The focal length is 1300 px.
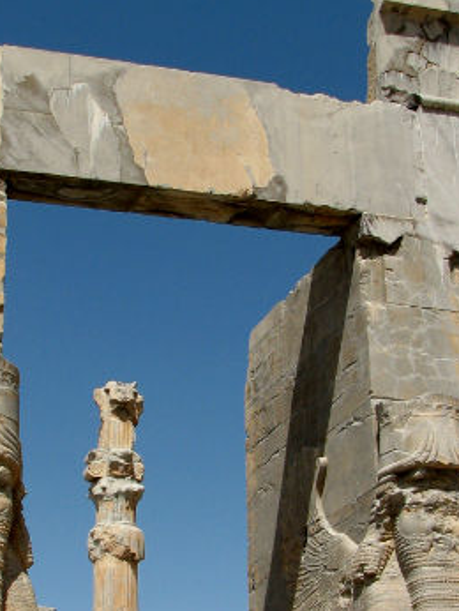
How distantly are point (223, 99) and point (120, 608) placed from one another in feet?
30.4

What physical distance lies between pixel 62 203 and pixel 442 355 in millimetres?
2405

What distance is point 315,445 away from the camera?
825cm

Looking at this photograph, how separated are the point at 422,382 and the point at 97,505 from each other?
9.57m

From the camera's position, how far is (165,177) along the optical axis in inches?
298

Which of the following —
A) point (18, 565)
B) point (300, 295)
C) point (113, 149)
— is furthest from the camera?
point (300, 295)

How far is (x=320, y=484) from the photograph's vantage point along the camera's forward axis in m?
8.03

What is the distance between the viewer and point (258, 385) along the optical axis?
959 centimetres

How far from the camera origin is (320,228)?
8.16 metres

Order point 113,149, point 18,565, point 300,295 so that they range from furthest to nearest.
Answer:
point 300,295 → point 113,149 → point 18,565

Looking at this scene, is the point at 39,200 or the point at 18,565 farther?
the point at 39,200

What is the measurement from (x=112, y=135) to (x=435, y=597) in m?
3.16

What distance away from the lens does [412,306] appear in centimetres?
784

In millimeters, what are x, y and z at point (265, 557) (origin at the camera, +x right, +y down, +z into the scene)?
(256, 1754, 9027)

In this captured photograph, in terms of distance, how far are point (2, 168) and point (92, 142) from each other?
550 mm

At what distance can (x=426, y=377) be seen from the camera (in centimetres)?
767

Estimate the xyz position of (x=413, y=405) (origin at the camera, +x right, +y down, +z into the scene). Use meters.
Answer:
(0.99, 0.54, 7.06)

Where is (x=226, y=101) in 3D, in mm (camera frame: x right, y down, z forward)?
(-19, -1214, 7953)

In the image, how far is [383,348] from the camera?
764 centimetres

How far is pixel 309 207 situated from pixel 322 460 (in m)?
1.54

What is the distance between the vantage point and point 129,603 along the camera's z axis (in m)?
15.8

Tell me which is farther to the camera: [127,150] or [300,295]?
[300,295]
